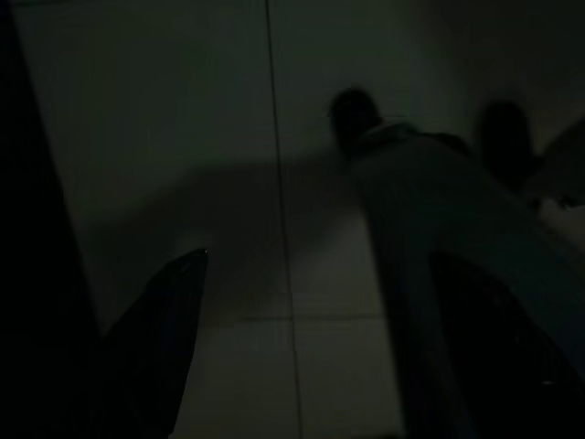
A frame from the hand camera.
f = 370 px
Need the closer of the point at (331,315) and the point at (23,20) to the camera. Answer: The point at (23,20)
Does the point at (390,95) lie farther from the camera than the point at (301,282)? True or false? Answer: False
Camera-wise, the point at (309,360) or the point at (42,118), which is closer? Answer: The point at (42,118)
